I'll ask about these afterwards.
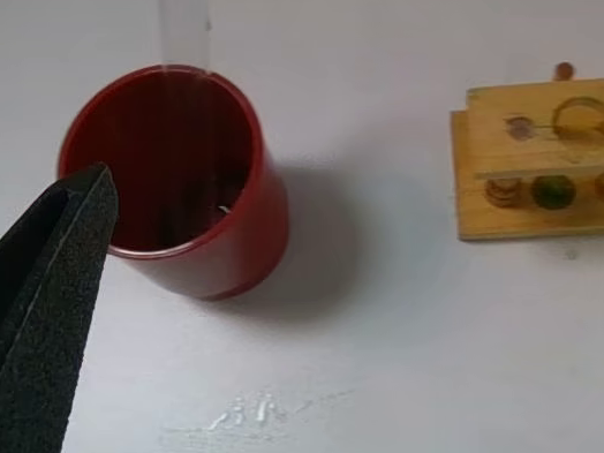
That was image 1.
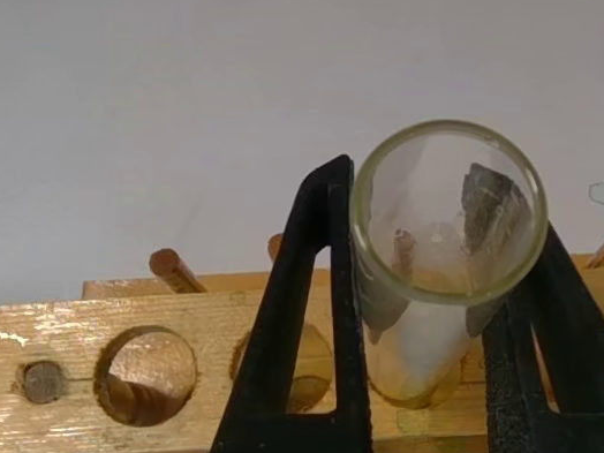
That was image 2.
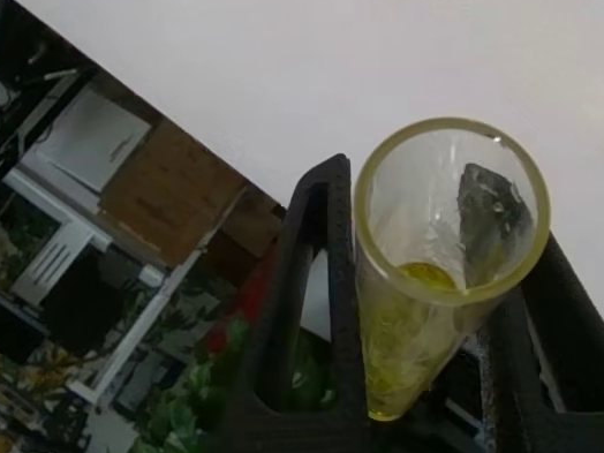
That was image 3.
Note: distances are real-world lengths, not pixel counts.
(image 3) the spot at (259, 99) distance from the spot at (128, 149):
2421 mm
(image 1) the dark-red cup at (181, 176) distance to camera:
366 mm
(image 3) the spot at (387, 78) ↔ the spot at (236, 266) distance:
3607 mm
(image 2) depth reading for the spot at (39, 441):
166 mm
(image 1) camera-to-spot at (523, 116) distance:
273 mm
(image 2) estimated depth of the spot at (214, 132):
296 mm
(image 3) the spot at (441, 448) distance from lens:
2060 mm
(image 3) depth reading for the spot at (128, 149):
2696 mm
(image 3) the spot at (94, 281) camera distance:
2836 mm
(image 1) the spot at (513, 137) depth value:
272 mm
